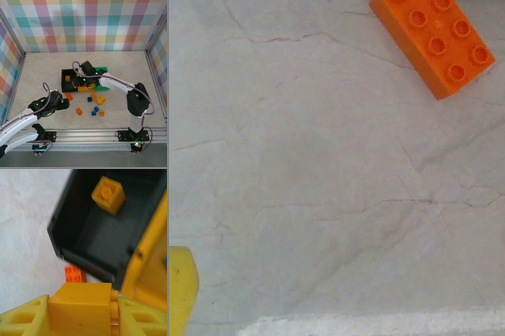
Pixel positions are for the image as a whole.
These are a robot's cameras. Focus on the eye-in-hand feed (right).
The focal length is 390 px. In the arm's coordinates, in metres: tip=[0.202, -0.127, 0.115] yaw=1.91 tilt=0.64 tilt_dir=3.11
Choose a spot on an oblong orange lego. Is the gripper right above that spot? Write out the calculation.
Oblong orange lego: at (431, 30)
Where the gripper would land: (334, 219)
Offset right in the picture ≈ 0.044 m
Offset up in the picture ≈ 0.092 m
Picture right, in the arm's axes = (cos(yaw), sin(yaw)) = (cos(1.91), sin(1.91)) = (-0.333, 0.943)
Picture up, in the arm's axes = (-sin(yaw), cos(yaw)) = (-0.943, -0.333)
Move = offset right · picture right + offset up · picture up = 0.044 · (-0.333, 0.943) + 0.092 · (-0.943, -0.333) = (-0.101, 0.011) m
New position = tip + move = (0.202, -0.127) + (-0.101, 0.011) = (0.101, -0.116) m
Distance to move = √((-0.101)² + 0.011²) = 0.102 m
Lined up (within 0.02 m)? 0.102 ≥ 0.02, so no
